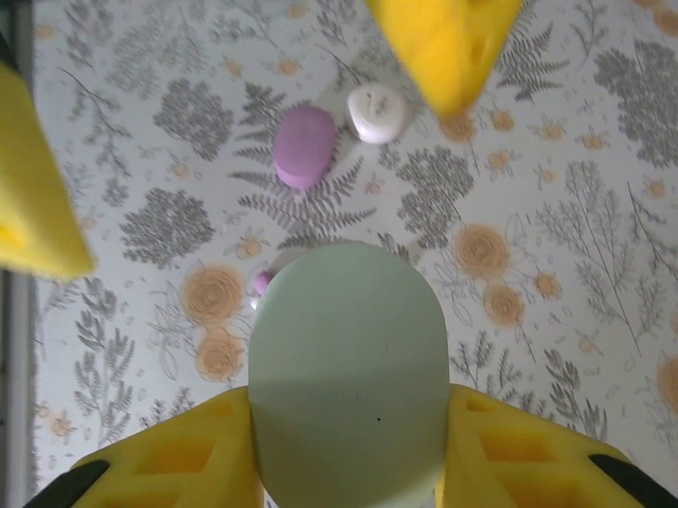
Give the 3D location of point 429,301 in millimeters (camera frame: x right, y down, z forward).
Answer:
(17, 9, 81)

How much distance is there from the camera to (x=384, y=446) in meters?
0.08

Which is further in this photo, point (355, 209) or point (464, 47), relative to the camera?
point (355, 209)

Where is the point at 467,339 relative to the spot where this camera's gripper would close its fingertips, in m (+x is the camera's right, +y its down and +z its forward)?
(0.086, 0.024, 0.193)

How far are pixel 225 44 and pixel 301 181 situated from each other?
0.477 feet

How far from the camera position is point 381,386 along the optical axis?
0.08 metres

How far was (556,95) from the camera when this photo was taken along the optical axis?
352 mm

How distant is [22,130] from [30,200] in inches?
0.53

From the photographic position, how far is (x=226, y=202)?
0.30m

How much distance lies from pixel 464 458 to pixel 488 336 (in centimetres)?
24.3

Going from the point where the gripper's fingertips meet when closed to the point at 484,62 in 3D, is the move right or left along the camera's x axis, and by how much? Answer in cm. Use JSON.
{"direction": "right", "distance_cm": 3.3}

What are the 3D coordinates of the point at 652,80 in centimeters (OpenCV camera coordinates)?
(27.7, -15.5, 36.6)

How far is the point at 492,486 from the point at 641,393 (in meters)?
0.30

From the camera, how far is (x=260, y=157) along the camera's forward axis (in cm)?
31.2

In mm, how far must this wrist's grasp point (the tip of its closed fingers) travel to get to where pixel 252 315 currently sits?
195

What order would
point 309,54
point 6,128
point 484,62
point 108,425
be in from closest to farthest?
1. point 6,128
2. point 484,62
3. point 108,425
4. point 309,54

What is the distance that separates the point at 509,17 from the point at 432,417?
91 mm

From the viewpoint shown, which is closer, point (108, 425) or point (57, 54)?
point (108, 425)

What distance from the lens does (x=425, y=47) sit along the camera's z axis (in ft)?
0.34

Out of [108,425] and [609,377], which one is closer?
[108,425]

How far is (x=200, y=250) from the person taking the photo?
0.29 meters

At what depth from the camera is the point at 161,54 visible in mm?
330

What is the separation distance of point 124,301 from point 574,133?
1.216 feet

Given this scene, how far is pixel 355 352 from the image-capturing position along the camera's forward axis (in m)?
0.08

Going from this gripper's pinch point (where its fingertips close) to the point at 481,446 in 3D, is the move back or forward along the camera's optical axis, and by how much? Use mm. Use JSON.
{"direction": "back", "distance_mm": 26}

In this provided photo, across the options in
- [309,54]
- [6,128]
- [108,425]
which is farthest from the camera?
[309,54]

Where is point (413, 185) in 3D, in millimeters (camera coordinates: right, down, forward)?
(55, -52, 316)
